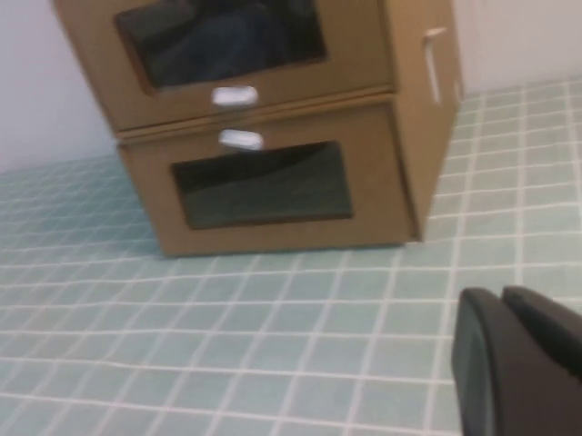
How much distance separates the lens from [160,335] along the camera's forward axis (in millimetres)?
496

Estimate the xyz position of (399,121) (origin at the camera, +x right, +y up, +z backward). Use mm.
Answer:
(93, 83, -443)

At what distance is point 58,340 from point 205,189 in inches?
8.11

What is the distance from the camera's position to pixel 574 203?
1.586 feet

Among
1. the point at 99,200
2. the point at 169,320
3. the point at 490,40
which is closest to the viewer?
the point at 169,320

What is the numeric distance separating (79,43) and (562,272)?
446mm

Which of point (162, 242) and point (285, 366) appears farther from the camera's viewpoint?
point (162, 242)

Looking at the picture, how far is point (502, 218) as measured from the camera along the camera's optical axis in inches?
19.48

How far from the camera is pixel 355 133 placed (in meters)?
0.458

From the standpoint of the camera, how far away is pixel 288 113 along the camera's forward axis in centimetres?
46.5

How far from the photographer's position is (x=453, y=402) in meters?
0.340

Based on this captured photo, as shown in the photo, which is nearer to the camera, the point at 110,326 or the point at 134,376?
the point at 134,376

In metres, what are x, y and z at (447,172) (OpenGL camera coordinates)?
(0.178, 0.057, -0.600)

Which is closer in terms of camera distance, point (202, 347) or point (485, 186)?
point (202, 347)

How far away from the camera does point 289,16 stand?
42.4 centimetres

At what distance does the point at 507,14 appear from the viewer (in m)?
0.715

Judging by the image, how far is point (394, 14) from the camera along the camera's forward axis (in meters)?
0.416

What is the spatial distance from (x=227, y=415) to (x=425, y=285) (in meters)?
0.185

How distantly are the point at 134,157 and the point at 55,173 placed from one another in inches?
23.54

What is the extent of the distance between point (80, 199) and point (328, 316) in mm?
585

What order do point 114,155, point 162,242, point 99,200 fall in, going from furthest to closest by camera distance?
point 114,155 > point 99,200 > point 162,242

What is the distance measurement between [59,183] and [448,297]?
79.8cm

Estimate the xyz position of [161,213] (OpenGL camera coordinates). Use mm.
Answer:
(-129, 11, -578)
